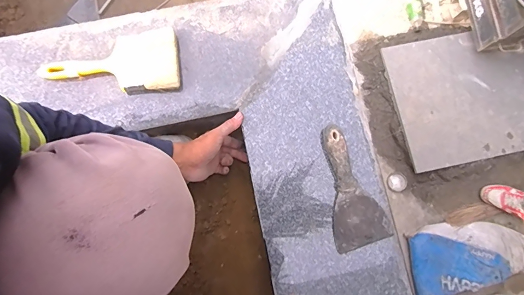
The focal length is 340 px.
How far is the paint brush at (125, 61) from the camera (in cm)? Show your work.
Edge pixels: (37, 72), (179, 57)
Real span parallel to the image plane: about 24.2 cm
Span in the image = sqrt((179 - 37)^2 + (72 - 57)^2) = 143 px
Distance from the camera = focal length * real span / span in the image = 340 * 24.2 / 143 = 57.5 cm
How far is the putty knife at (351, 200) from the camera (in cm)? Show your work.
Edge pixels: (323, 129), (367, 245)
Real span parallel to the image plane: about 20.1 cm
Span in the image = sqrt((367 - 323)^2 + (245 - 129)^2) = 124 px
Distance from the camera = focal length * real span / span in the image = 340 * 20.1 / 124 = 55.1 cm
